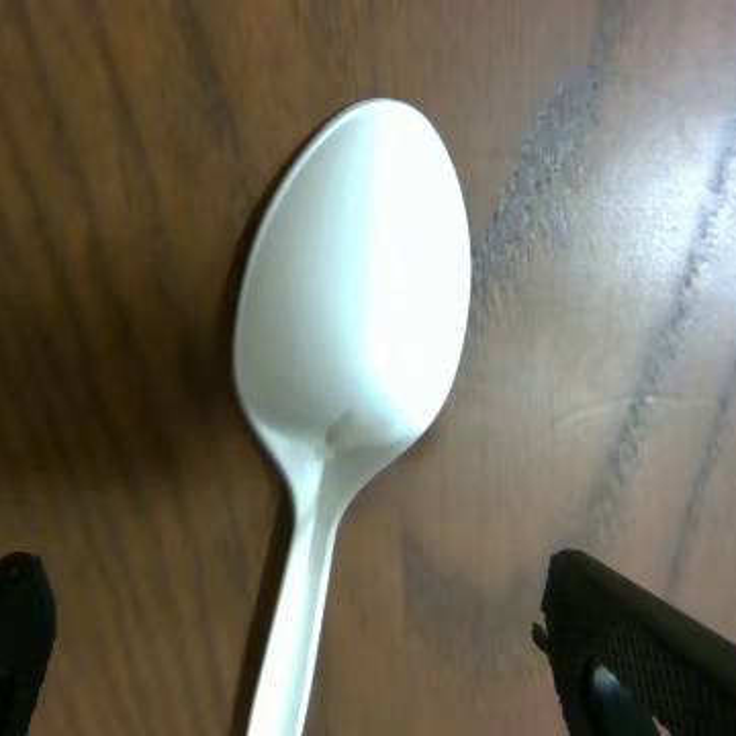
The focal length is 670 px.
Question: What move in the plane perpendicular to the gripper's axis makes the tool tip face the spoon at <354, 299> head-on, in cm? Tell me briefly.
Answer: The move is 1.1 cm right and 3.7 cm up.

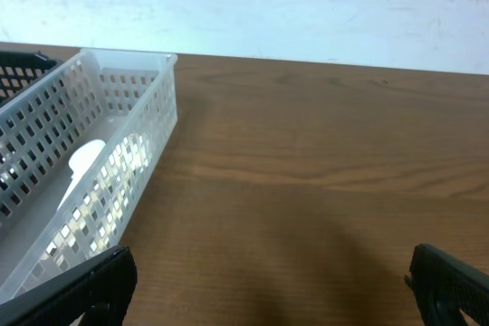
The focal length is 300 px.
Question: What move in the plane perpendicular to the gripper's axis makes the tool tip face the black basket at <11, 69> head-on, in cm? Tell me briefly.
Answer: The move is 31.7 cm left and 2.6 cm up.

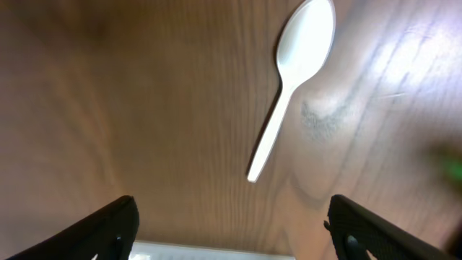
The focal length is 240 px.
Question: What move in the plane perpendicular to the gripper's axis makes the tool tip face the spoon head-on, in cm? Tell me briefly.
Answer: The move is 5.6 cm right and 6.1 cm up.

